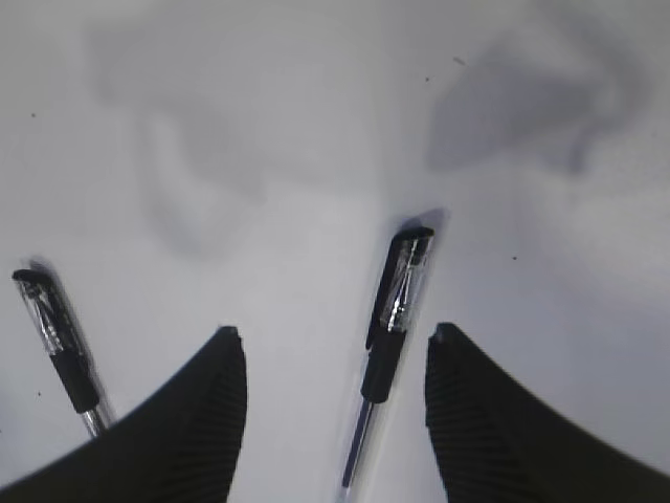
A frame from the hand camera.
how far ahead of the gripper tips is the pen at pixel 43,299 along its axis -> around 0.094 metres
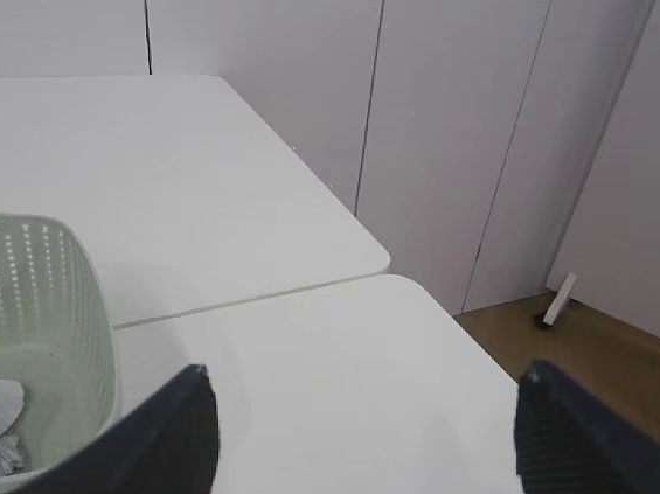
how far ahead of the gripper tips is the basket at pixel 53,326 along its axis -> around 0.243 metres
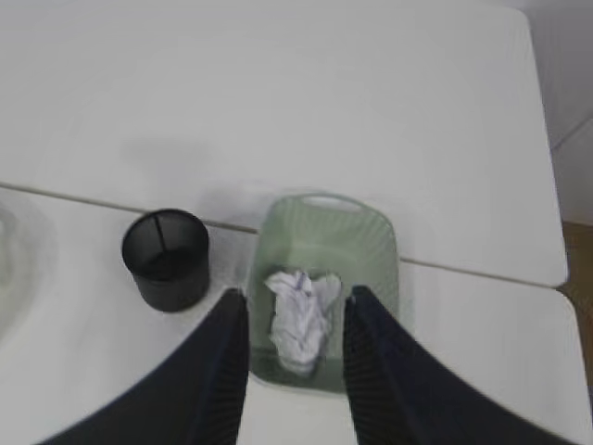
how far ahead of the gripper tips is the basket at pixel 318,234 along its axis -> around 0.399 metres
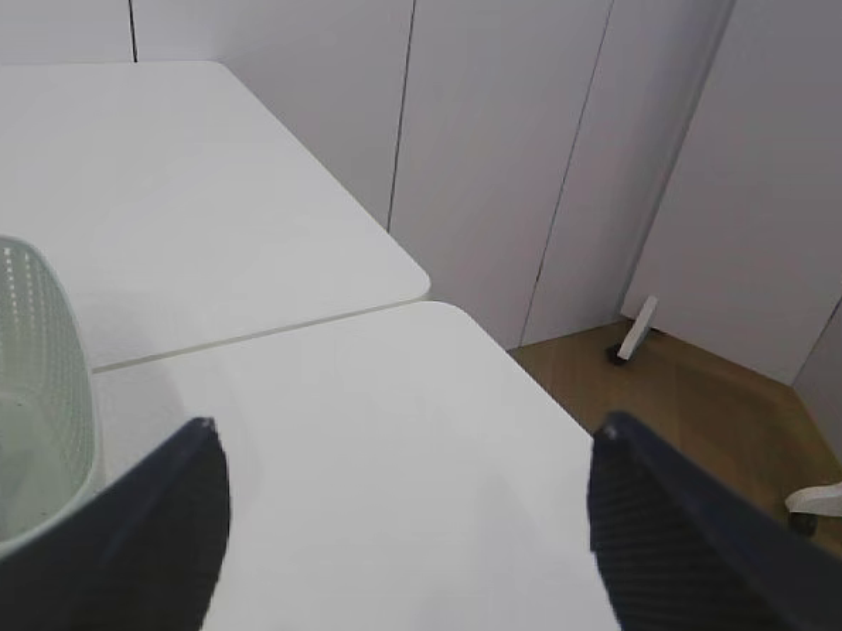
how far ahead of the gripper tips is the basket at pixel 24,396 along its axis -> around 0.234 metres
